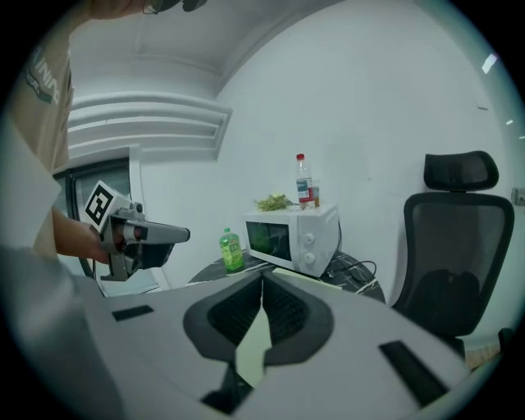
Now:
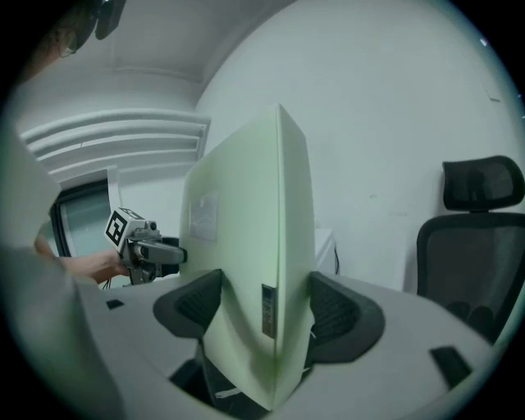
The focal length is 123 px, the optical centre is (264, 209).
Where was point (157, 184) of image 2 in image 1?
[176, 165]
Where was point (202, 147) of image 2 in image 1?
[221, 135]
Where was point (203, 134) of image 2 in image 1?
[223, 123]
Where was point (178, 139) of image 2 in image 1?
[198, 125]
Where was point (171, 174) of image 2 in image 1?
[190, 157]
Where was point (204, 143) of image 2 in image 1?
[224, 131]
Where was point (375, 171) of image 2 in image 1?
[371, 158]
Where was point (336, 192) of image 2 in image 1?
[341, 174]
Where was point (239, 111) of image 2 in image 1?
[261, 104]
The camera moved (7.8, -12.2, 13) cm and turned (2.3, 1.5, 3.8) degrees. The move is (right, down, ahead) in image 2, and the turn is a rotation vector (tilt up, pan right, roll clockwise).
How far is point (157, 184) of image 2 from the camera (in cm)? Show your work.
Match in image 1: (176, 165)
Lens distortion: too large to triangulate
Depth: about 110.9 cm
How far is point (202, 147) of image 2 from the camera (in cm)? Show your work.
Match in image 1: (221, 135)
Lens distortion: too large to triangulate
Depth: about 125.0 cm
